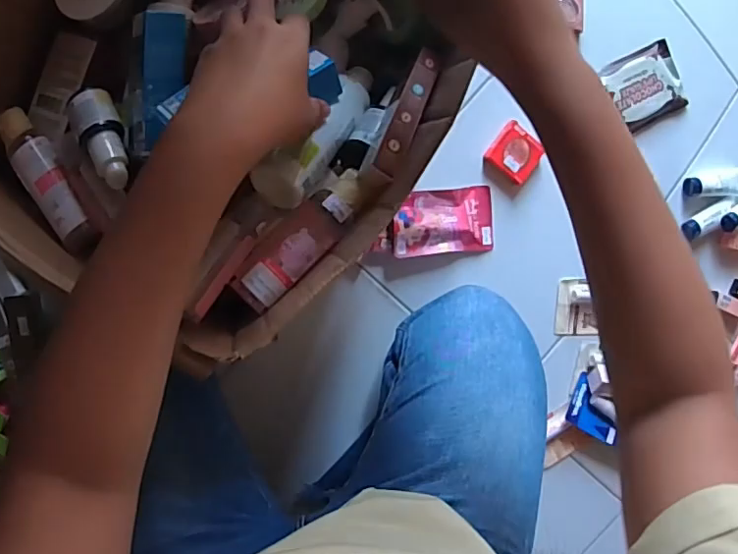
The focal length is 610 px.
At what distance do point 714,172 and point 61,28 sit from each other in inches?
33.44

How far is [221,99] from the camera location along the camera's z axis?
32.2 centimetres

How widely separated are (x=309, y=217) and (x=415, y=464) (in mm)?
239

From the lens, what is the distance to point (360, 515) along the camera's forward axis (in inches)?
17.20

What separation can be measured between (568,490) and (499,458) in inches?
12.25

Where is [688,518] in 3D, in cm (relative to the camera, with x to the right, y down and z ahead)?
(15.6, 11.9, 24.8)

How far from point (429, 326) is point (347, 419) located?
18.0 centimetres

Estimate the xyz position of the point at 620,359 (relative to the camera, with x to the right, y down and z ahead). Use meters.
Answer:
(0.151, 0.050, 0.339)

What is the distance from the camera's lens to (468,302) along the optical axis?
645mm

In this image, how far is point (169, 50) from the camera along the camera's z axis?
15.21 inches

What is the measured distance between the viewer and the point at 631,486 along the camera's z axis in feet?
1.034

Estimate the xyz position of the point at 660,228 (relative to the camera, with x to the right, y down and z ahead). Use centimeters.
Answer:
(16.4, -2.6, 31.1)

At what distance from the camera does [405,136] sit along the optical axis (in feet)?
1.394

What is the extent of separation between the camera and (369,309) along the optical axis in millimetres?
722

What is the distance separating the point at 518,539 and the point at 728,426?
267 mm

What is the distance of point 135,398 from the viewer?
0.307 m

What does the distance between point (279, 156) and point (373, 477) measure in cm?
29.2

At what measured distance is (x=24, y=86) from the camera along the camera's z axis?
423 millimetres
